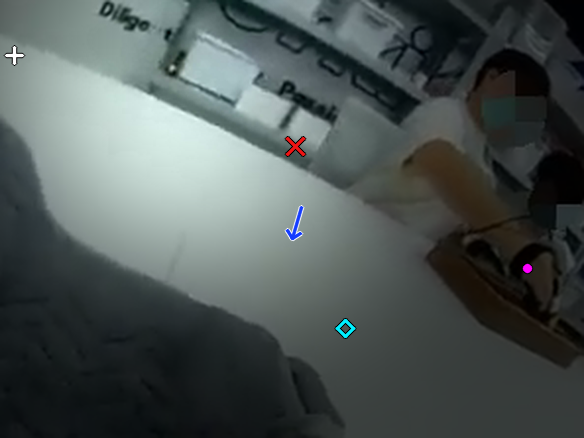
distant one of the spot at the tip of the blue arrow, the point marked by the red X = The point marked by the red X
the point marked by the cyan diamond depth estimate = 34.0 centimetres
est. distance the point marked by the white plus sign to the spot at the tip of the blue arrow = 69.5 centimetres
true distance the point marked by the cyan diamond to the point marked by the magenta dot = 51.2 centimetres
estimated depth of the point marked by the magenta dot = 67.3 centimetres
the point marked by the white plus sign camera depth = 66.6 centimetres
